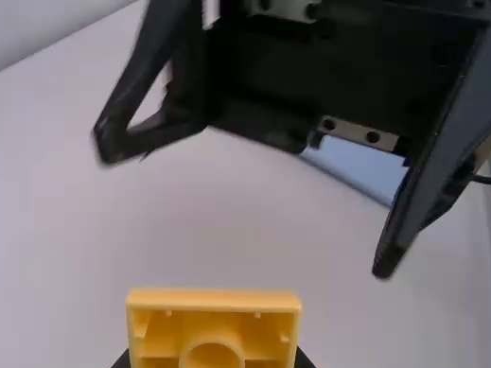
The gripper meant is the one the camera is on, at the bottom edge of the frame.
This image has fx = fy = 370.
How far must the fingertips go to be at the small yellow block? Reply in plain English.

Looks like 2 cm.

